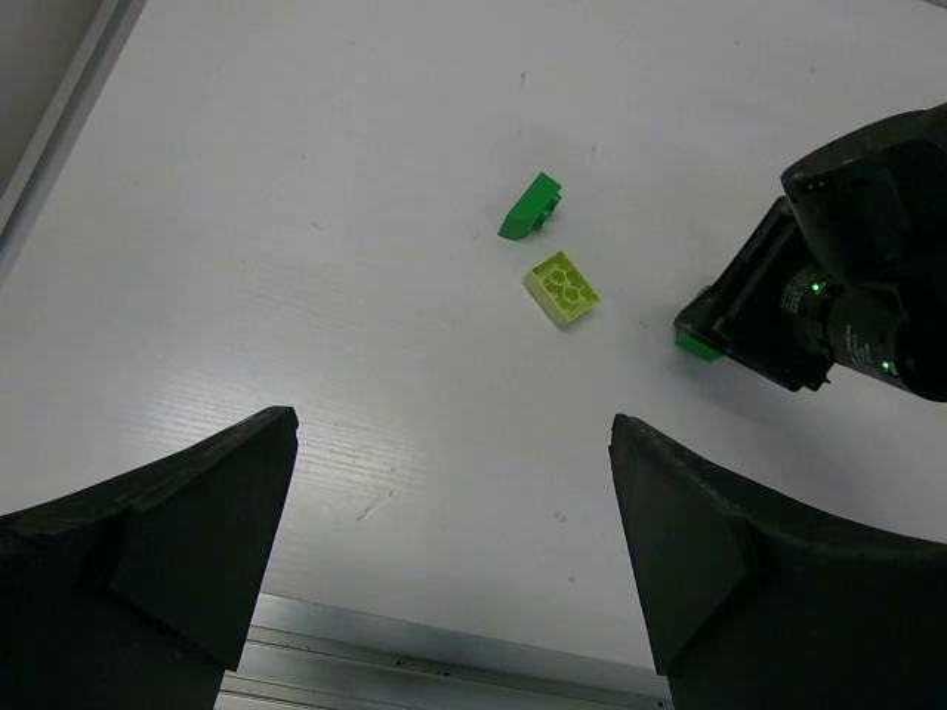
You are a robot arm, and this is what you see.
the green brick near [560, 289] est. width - 3.7 cm
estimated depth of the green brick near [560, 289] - 42.0 cm
